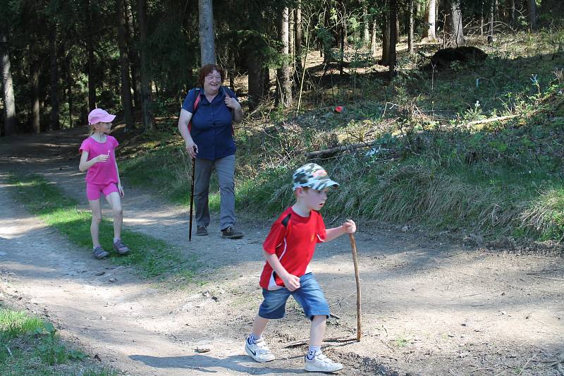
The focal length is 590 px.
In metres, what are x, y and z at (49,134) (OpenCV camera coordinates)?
(-12.49, -2.88, 31.66)

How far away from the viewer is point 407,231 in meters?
8.27

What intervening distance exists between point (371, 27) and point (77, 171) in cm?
1389

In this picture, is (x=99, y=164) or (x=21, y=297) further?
(x=99, y=164)

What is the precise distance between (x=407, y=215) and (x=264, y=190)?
2.96 m

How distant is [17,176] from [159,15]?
267 inches

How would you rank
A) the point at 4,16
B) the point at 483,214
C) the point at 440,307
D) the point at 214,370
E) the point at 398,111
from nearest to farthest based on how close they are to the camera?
the point at 214,370 → the point at 440,307 → the point at 483,214 → the point at 398,111 → the point at 4,16

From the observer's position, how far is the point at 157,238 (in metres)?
9.58

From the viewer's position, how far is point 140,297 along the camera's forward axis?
7.08 meters

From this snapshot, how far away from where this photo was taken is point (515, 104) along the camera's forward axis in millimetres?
11906

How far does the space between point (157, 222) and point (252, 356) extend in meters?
6.46

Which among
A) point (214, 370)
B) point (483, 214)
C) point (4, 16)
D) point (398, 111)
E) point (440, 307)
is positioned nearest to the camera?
point (214, 370)

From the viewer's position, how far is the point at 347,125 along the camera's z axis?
41.9 ft

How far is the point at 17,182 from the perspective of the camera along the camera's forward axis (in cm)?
1722

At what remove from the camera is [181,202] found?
1227cm

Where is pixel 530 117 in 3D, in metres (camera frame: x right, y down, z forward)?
(4.60, -1.31, 10.90)

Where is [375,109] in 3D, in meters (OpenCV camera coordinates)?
(2.19, -1.84, 13.81)

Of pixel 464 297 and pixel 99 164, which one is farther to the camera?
pixel 99 164

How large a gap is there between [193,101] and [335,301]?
12.1 feet

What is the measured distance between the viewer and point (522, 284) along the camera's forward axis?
6055 millimetres

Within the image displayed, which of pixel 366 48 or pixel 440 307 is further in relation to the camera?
pixel 366 48

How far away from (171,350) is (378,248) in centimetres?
340

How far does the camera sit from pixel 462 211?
311 inches
